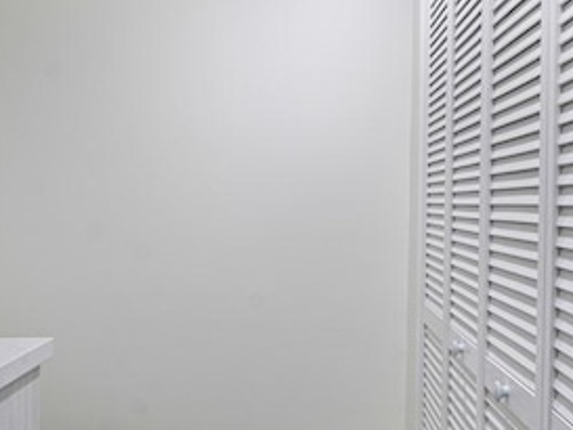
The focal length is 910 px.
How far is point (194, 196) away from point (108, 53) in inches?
19.3

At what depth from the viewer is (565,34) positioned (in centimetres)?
119

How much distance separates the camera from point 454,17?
2.02 m

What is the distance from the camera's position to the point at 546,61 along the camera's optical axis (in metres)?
1.25

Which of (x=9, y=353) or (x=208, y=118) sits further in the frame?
(x=208, y=118)

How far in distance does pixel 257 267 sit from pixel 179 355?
35 cm

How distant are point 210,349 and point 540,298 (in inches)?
66.8

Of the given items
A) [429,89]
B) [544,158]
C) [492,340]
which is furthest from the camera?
[429,89]

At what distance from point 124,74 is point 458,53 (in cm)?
119

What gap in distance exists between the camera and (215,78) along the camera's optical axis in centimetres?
280

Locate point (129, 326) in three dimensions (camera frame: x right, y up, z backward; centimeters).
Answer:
(-47, -34, -281)

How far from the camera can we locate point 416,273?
258 centimetres

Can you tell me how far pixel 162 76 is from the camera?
2.80m

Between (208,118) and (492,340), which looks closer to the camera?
(492,340)

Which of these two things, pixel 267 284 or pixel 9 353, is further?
pixel 267 284

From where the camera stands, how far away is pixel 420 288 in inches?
97.6

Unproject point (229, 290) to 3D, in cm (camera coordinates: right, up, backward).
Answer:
(-17, -23, -282)

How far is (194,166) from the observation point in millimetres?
2806

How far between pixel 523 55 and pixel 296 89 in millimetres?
1444

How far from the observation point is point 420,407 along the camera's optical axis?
2.48 m

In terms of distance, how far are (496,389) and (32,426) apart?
35.2 inches

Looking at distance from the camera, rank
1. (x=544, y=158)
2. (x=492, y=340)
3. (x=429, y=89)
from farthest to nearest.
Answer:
(x=429, y=89) > (x=492, y=340) > (x=544, y=158)

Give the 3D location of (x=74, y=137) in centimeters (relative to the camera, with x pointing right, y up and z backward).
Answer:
(-62, 23, -281)
